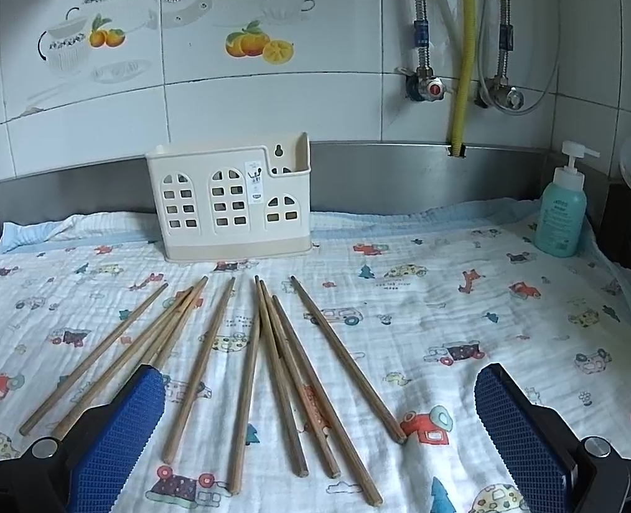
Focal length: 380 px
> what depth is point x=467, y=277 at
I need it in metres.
0.421 metres.
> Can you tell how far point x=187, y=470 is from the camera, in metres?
0.214 metres.
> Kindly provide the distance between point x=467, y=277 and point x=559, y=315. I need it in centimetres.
11.9 centimetres.
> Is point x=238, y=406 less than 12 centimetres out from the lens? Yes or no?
No.
